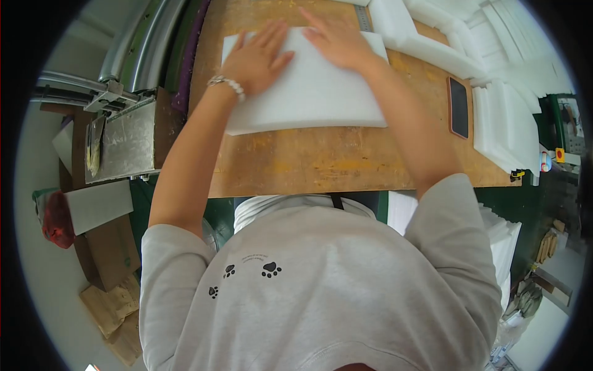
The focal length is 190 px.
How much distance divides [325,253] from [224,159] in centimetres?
26.8

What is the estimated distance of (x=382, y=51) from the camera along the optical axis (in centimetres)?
25.0

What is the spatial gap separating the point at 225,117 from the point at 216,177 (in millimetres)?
154

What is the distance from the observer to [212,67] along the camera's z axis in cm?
30.2

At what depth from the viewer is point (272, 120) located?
28.0cm

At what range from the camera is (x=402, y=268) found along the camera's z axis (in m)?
0.166

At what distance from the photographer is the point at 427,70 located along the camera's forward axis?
1.066 feet

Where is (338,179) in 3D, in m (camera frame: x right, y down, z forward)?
(0.068, -0.035, 0.360)

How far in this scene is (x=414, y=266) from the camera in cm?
16.5

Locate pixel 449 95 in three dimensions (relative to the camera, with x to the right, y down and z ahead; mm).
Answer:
(379, -265, 327)

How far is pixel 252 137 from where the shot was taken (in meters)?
0.338

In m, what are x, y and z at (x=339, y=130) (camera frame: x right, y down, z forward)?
(0.070, -0.129, 0.346)

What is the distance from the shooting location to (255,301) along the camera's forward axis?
150mm

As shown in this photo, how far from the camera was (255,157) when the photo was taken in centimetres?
34.7

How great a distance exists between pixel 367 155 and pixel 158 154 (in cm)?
39.0
